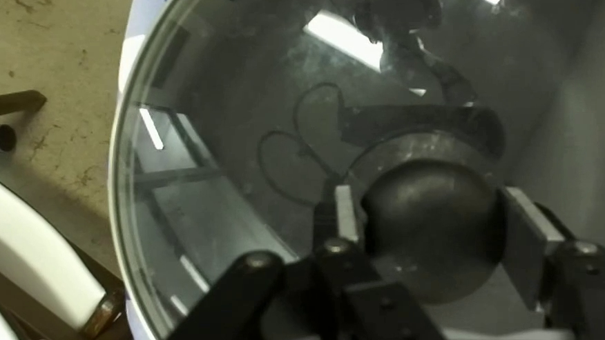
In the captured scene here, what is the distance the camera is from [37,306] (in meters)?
0.692

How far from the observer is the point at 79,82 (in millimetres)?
1131

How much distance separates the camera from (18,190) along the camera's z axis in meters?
1.189

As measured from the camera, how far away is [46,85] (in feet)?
3.758

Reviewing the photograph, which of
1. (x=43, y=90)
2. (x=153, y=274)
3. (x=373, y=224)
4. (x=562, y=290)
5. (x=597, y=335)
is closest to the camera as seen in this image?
(x=597, y=335)

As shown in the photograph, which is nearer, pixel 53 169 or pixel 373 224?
pixel 373 224

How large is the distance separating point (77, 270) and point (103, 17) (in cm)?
61.5

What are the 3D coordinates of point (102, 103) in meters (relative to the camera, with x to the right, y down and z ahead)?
(-0.434, -0.147, 1.131)

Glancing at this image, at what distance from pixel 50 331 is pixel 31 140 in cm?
63.6

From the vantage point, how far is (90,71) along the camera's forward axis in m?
1.123

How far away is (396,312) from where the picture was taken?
0.094 meters

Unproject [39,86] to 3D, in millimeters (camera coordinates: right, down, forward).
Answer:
(-575, -184, 1149)

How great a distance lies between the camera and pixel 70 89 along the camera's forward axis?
1.138m

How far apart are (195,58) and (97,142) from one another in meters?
1.028

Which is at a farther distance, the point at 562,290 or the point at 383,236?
the point at 383,236

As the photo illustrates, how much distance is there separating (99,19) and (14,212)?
0.537 m

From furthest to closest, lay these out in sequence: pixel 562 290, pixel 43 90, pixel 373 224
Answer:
pixel 43 90, pixel 373 224, pixel 562 290

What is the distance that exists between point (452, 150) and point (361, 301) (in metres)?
0.086

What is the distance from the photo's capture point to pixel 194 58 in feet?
0.672

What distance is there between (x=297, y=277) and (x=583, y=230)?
0.136 metres

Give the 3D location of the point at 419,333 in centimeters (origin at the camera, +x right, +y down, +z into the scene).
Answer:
(2.1, 2.9, 8.9)

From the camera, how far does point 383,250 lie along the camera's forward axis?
156mm

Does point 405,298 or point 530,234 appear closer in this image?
point 405,298
